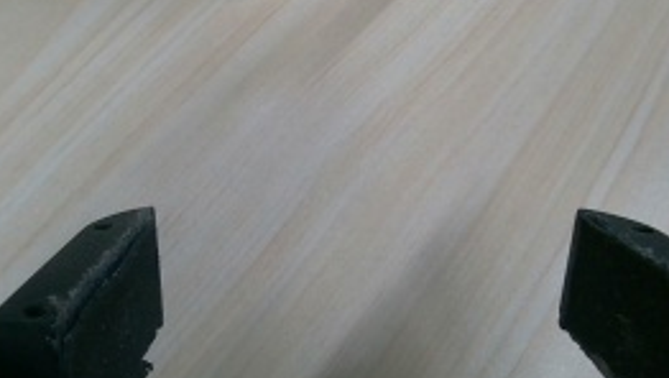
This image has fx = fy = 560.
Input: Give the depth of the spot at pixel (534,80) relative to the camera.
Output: 16.9 centimeters.
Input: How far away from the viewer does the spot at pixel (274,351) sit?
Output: 13.0 centimeters.
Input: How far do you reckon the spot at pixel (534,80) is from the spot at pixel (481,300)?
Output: 7.1 centimeters.
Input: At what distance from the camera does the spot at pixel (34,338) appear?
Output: 6.2 centimeters.
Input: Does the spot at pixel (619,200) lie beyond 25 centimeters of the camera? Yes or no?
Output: No.
